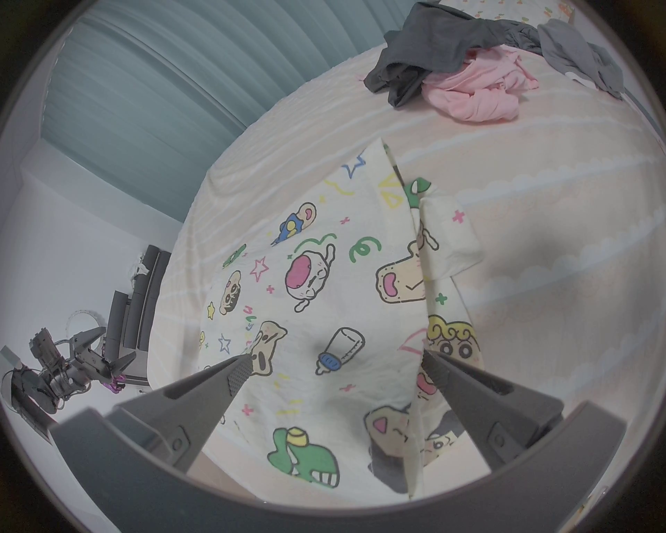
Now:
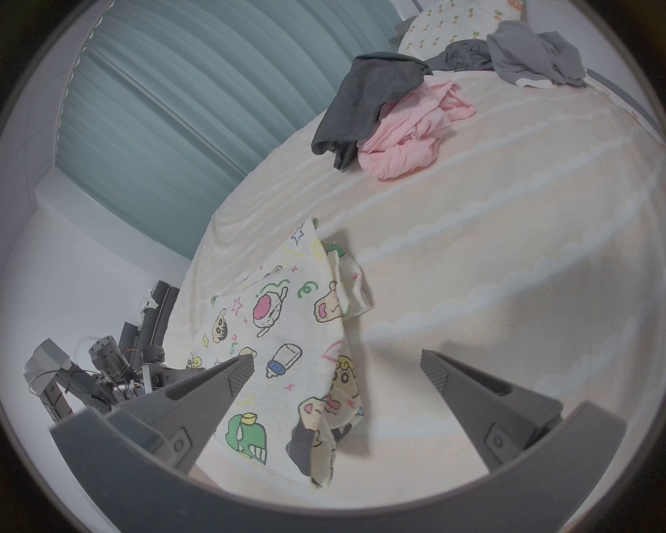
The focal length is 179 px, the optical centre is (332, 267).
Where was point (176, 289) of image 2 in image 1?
[167, 253]
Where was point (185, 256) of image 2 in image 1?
[177, 220]
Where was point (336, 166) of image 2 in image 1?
[392, 102]
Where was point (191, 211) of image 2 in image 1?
[184, 168]
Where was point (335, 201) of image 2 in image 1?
[400, 136]
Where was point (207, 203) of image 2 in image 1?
[202, 160]
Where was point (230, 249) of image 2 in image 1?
[237, 198]
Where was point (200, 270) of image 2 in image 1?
[197, 227]
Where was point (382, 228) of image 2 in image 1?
[480, 170]
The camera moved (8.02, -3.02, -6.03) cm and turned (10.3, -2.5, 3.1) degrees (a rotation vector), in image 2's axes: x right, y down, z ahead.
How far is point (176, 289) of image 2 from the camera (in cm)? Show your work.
In image 1: (167, 253)
Lens distortion: too large to triangulate
Estimated depth: about 185.8 cm
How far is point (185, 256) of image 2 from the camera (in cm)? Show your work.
In image 1: (177, 220)
Lens distortion: too large to triangulate
Estimated depth: about 203.4 cm
